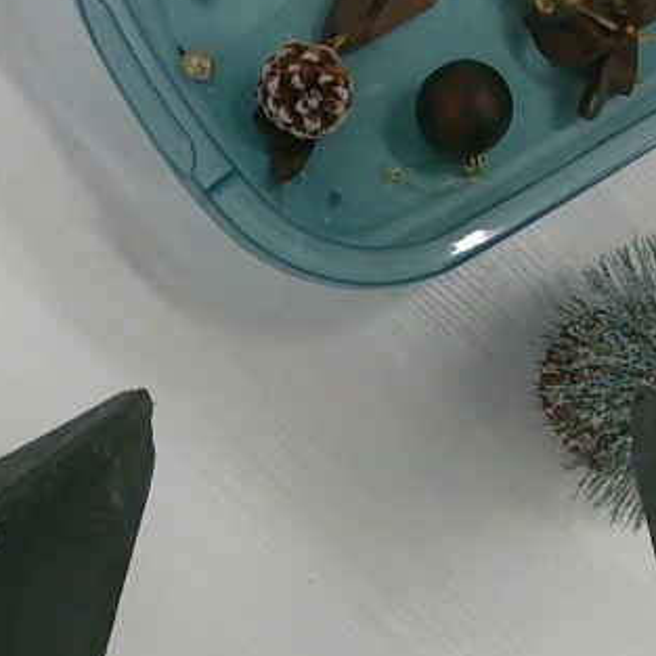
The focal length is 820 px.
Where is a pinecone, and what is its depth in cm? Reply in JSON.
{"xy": [304, 101], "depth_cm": 37.2}
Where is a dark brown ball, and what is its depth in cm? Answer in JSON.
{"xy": [464, 103], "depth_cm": 38.5}
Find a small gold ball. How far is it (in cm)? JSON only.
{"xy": [198, 66], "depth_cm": 39.3}
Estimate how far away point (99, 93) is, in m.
0.39
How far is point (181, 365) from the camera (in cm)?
38.0
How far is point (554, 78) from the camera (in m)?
0.45
